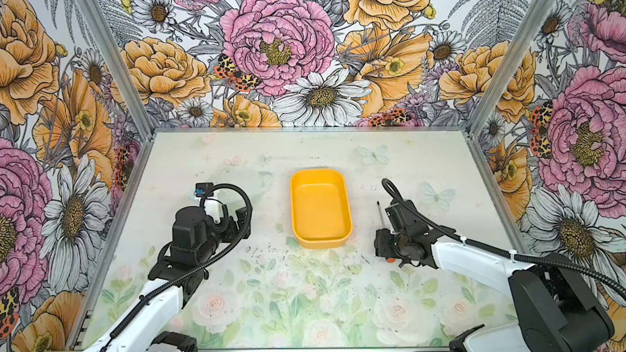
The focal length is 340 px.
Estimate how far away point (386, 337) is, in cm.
80.5
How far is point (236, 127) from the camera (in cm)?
128.6
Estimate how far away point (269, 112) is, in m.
1.225
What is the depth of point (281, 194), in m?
1.053
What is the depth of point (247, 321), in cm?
83.1
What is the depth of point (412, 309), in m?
0.845
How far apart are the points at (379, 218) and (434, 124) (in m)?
0.496
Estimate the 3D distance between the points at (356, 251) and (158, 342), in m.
0.524
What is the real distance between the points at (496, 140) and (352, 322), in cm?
77.6
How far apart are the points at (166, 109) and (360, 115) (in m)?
0.693
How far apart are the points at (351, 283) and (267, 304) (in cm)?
22.0
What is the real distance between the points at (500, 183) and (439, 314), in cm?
53.8
